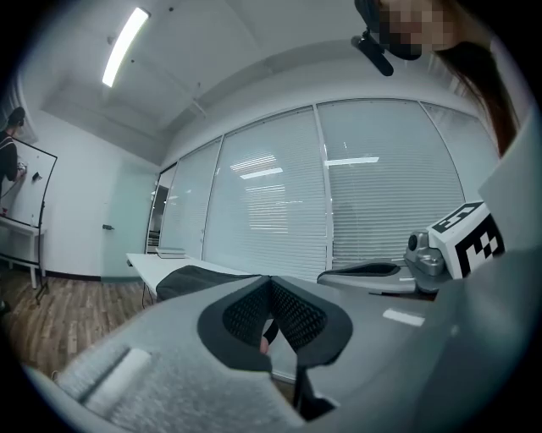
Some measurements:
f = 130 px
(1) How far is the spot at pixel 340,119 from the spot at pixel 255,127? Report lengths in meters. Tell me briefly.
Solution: Best guess: 0.879 meters.
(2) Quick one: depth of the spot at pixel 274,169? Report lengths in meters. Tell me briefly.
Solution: Maybe 1.026 meters.
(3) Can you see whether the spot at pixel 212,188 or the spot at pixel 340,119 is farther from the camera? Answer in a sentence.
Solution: The spot at pixel 212,188 is the more distant one.
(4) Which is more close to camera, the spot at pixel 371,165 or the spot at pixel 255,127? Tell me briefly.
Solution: Looks like the spot at pixel 371,165.
